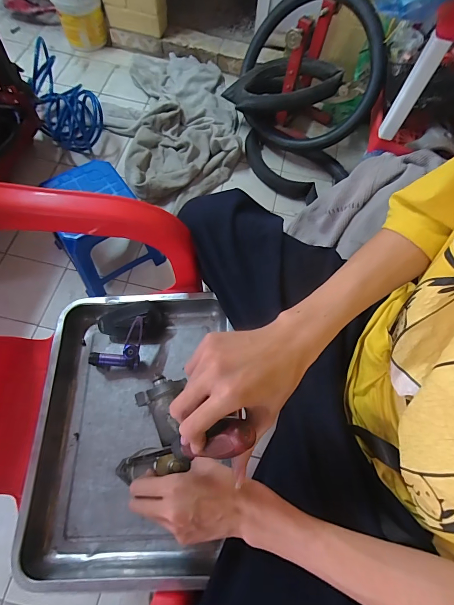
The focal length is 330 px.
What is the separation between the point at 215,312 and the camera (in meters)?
0.563

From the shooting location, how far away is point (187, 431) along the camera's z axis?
10.10 inches

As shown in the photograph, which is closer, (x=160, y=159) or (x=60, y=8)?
(x=160, y=159)

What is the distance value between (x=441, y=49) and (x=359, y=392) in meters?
0.928

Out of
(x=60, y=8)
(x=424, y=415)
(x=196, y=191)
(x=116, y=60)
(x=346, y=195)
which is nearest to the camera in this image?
(x=424, y=415)

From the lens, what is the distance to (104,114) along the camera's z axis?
4.405ft

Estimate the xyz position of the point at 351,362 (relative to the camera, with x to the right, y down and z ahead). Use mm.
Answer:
(180, 87, 475)

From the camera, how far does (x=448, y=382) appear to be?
0.282 meters

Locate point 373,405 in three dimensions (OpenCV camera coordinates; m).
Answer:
(0.191, 0.134, 0.430)

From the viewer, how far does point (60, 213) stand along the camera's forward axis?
1.459 feet

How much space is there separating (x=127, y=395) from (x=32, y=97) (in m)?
1.154

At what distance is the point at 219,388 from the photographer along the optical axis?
26.2 cm

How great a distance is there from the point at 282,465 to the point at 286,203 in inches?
39.59

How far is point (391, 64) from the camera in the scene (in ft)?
3.424

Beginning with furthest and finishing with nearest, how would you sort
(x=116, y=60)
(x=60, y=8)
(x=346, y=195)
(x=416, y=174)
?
(x=116, y=60) > (x=60, y=8) > (x=346, y=195) > (x=416, y=174)

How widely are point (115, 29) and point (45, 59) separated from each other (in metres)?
0.554

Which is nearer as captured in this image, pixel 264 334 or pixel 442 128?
pixel 264 334

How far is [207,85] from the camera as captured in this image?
1.437 m

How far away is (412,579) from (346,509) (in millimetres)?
108

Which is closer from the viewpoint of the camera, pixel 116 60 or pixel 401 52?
pixel 401 52

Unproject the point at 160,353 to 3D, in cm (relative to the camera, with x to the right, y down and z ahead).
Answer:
(-11.4, 8.7, 55.9)

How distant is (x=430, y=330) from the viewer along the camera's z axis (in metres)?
0.327

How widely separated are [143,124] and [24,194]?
0.995 metres
